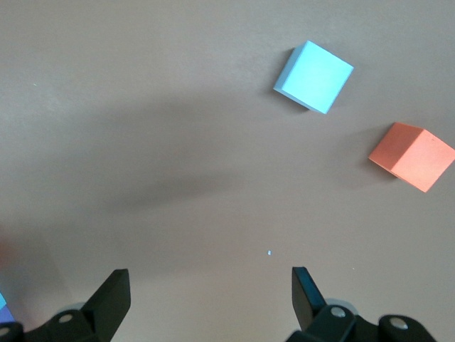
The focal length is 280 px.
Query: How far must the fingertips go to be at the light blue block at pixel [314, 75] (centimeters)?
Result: 24.4
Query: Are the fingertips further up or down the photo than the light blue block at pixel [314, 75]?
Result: down
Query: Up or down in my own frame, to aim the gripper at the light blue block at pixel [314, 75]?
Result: up
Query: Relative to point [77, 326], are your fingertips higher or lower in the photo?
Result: higher
